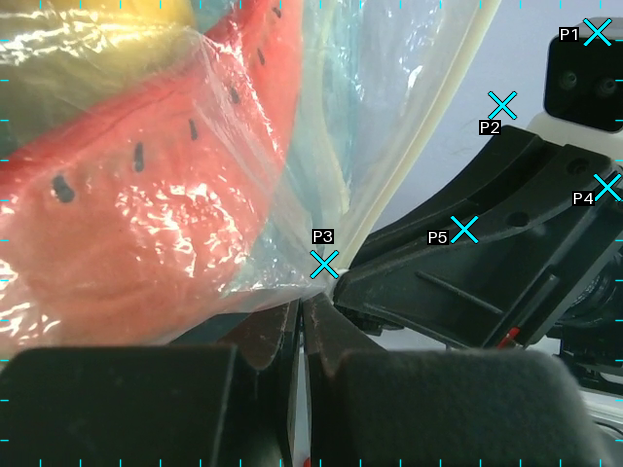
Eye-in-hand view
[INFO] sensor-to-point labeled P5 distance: 0.157 meters
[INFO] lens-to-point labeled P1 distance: 0.166 meters
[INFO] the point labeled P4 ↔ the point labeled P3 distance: 0.118 meters
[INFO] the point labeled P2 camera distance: 0.644 meters
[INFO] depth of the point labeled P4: 0.151 meters
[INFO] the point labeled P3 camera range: 0.145 meters
